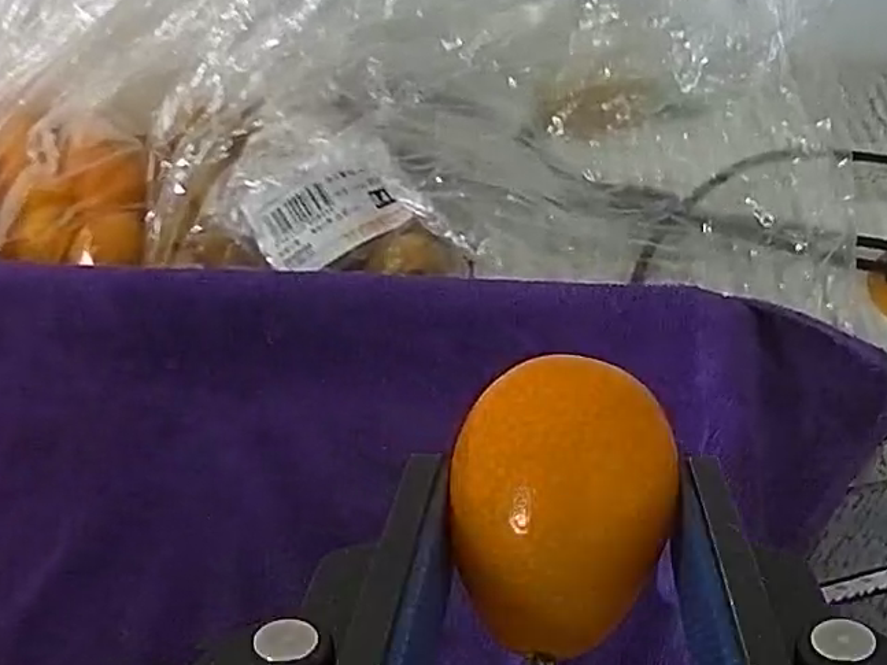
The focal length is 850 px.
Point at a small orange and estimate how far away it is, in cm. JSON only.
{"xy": [565, 449], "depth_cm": 10.8}
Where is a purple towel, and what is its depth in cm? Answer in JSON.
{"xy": [85, 473], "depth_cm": 23.8}
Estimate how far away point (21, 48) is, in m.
0.300
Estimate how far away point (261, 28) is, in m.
0.301
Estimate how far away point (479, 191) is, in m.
0.276
